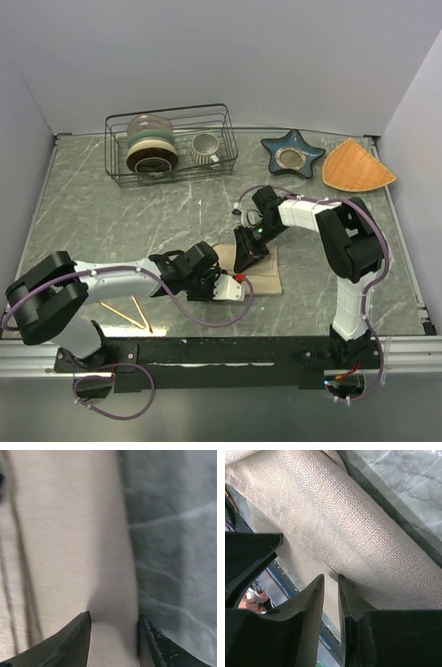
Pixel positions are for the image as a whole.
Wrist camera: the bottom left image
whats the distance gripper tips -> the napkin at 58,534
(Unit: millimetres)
57

